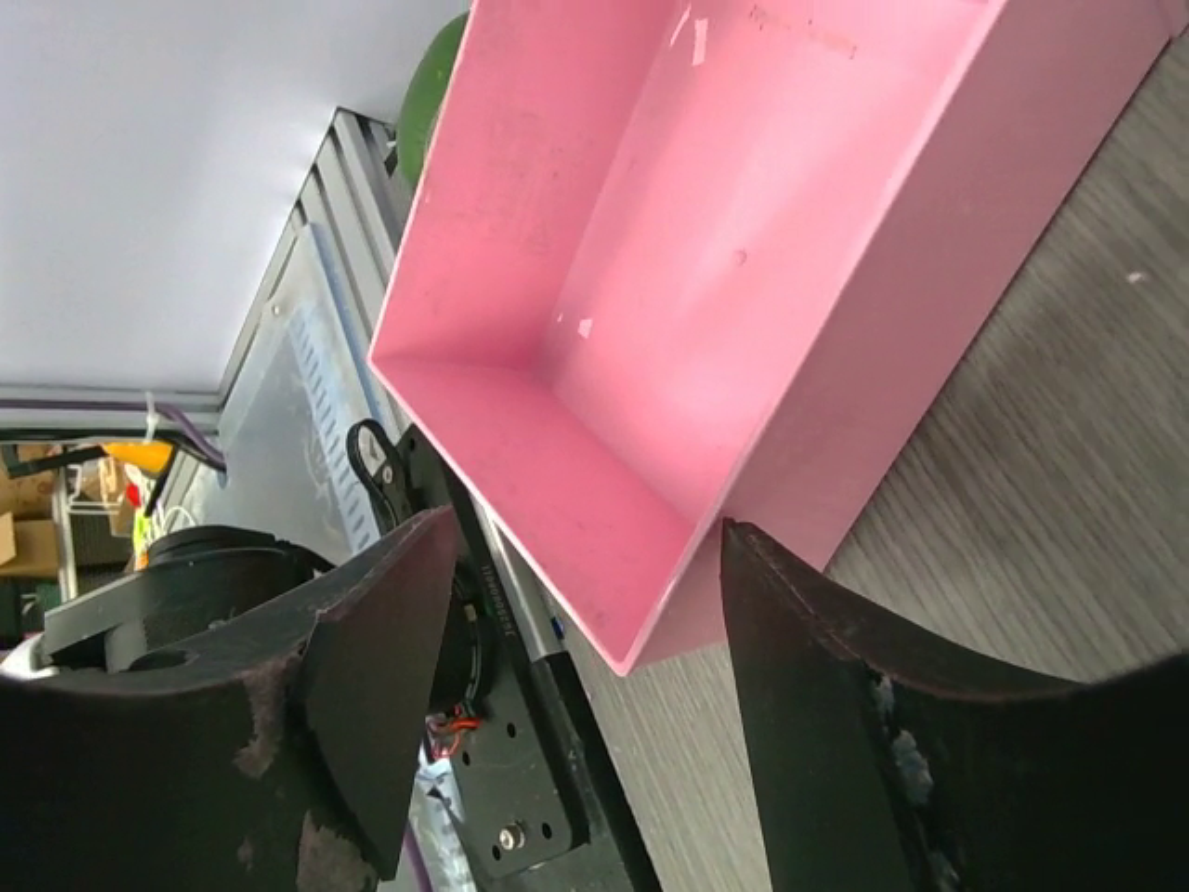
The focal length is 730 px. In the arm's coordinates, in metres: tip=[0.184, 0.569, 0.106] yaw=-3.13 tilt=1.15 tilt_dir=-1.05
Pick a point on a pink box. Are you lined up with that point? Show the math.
Pink box: pixel (716, 236)
Spot straight below the gripper: (806, 519)
Offset right in the picture ~ -0.027 m
Offset up in the picture ~ 0.087 m
Picture right, in the arm's axes = (cos(yaw), sin(yaw)) = (cos(-3.13), sin(-3.13)) = (-1.000, -0.012)
Picture up, in the arm's axes = (-sin(yaw), cos(yaw)) = (0.012, -1.000)
Move = offset right * picture right + offset up * picture up = -0.027 * (-1.000, -0.012) + 0.087 * (0.012, -1.000) = (0.028, -0.087) m
Target = tip + move = (0.184, 0.569) + (0.028, -0.087) = (0.212, 0.482) m
Length of the move = sqrt(0.028**2 + (-0.087)**2) = 0.091 m
Lined up (within 0.02 m)? 0.091 >= 0.02, so no
